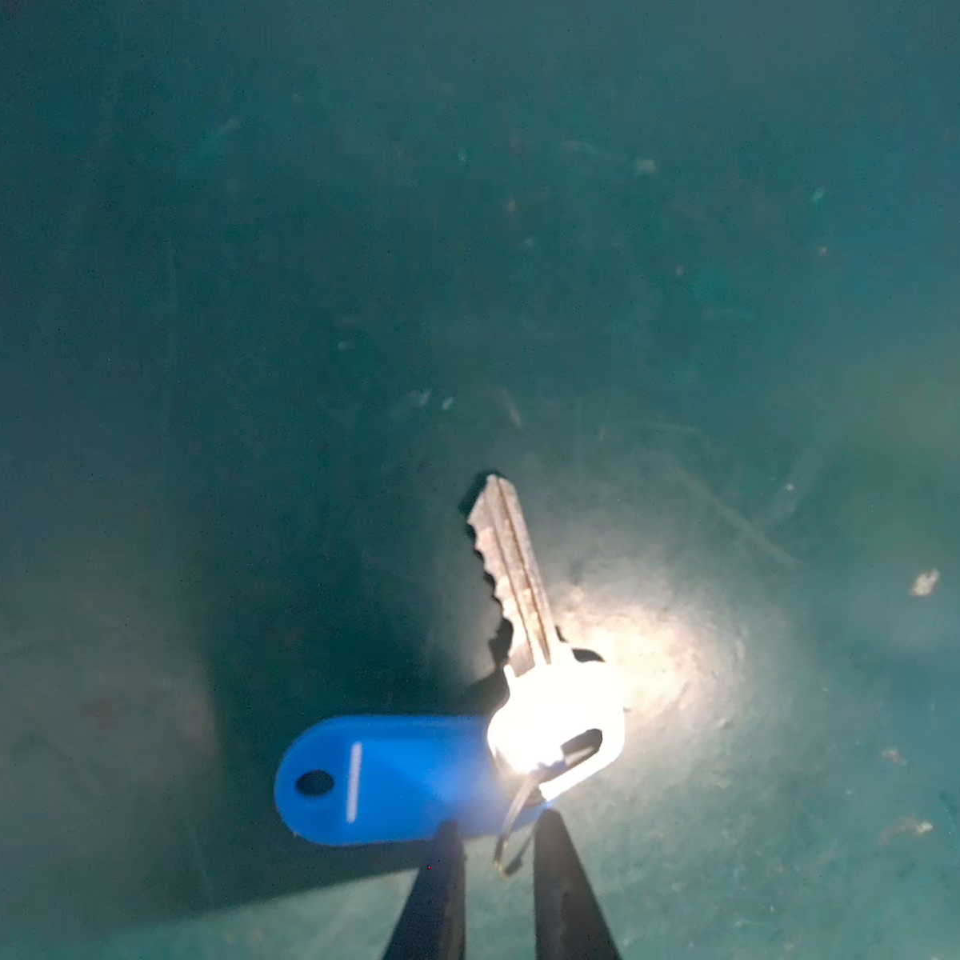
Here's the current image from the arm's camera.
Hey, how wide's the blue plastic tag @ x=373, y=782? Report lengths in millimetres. around 20 mm
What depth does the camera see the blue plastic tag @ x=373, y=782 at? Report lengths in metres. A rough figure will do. around 0.08 m
